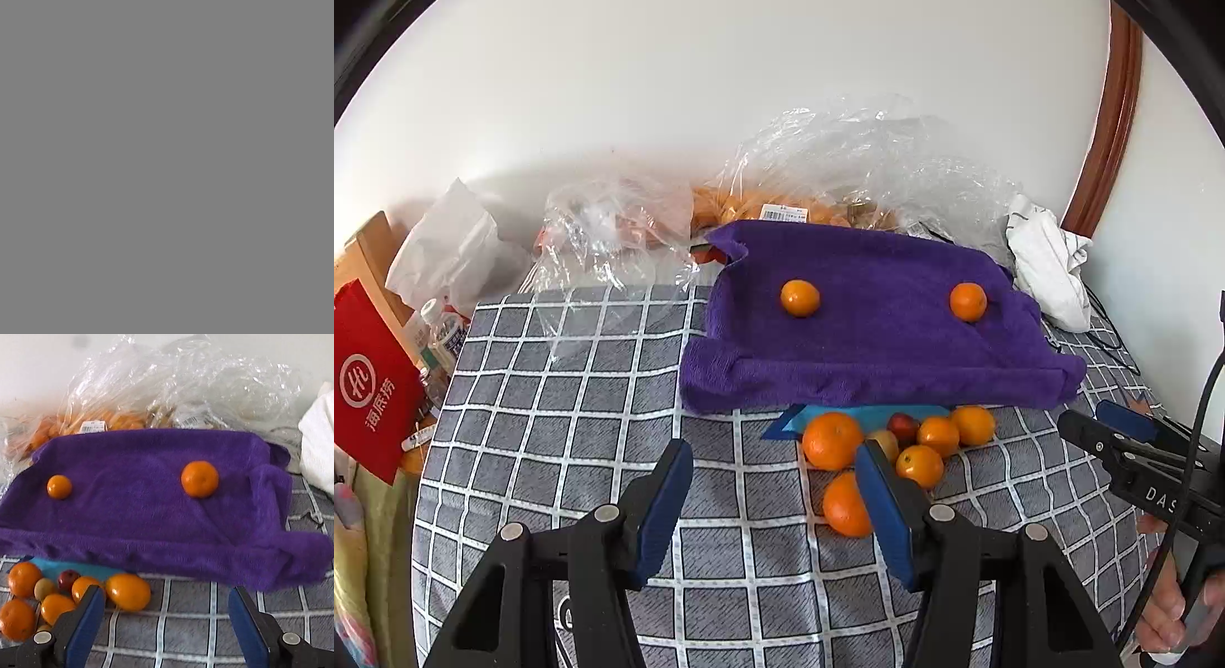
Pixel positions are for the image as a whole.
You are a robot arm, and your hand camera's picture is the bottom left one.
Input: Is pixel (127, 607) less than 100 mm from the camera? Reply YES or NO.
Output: NO
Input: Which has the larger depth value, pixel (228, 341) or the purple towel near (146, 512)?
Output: pixel (228, 341)
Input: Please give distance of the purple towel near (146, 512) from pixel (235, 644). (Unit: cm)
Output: approximately 17.0 cm
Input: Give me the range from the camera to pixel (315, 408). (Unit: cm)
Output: approximately 30.2 cm
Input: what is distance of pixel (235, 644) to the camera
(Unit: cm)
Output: approximately 16.5 cm
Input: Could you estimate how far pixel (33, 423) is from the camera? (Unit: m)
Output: approximately 0.405 m
